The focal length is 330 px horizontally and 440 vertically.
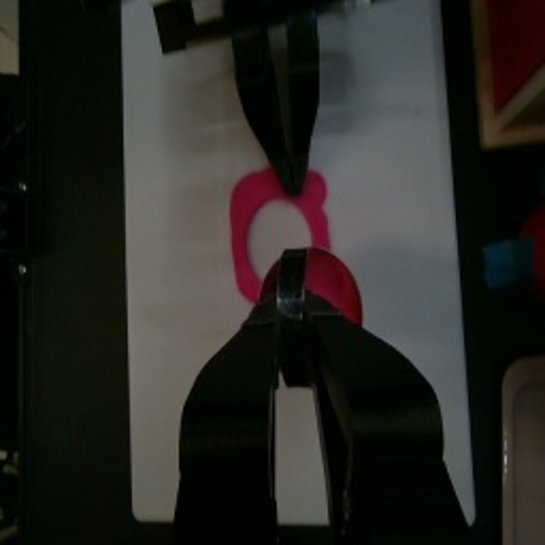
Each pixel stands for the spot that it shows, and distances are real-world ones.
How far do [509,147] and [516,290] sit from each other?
0.07 m

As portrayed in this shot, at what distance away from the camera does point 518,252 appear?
213 millimetres

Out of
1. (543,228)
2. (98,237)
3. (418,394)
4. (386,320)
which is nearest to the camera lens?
(418,394)

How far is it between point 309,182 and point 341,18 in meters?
0.10

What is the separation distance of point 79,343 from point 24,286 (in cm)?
6.7

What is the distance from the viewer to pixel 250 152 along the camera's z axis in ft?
0.84

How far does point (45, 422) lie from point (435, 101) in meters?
0.36

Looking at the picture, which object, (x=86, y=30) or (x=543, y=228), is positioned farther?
(x=86, y=30)

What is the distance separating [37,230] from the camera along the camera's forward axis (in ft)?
0.94

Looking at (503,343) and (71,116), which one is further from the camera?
(71,116)

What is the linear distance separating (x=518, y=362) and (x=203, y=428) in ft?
0.74

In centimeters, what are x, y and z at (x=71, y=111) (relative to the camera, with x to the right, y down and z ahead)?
(-17.3, -10.5, 28.7)

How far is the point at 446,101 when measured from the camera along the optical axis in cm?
23.3

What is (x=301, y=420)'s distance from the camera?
0.24m

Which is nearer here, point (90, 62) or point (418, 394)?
point (418, 394)

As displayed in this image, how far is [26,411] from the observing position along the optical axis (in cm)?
28.3

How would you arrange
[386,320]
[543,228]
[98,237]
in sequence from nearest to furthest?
1. [543,228]
2. [386,320]
3. [98,237]

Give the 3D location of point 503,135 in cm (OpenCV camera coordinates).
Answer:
(15.3, -6.8, 21.7)

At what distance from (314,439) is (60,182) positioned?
0.867ft

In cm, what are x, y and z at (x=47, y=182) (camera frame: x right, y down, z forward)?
(-19.4, -6.0, 28.8)

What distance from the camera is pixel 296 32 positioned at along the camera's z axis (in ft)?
0.67

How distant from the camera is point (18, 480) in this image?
28.2 centimetres

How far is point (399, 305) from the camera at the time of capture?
0.764 ft
